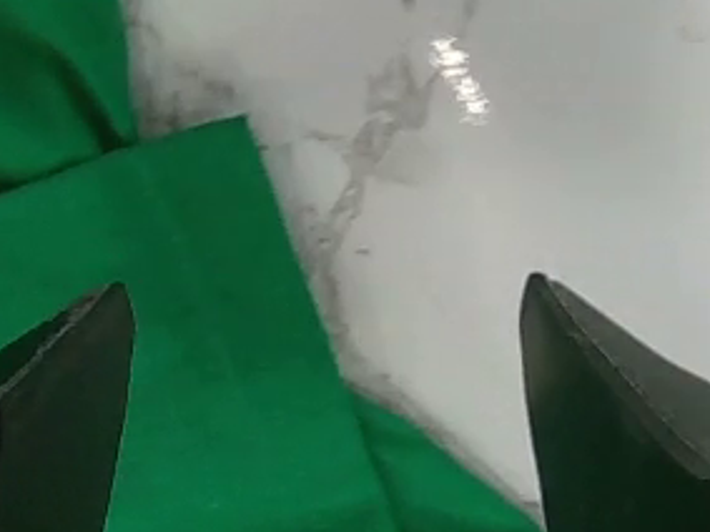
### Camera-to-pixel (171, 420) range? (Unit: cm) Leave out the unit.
19.2

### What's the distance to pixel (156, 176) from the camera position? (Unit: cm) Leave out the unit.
17.8

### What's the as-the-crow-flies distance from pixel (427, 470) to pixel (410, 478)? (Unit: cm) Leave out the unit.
0.4

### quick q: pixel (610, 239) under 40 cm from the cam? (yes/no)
Yes

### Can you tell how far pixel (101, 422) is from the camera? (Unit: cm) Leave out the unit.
13.2

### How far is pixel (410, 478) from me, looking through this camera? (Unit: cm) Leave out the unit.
20.8

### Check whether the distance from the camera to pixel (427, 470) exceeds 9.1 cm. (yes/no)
Yes

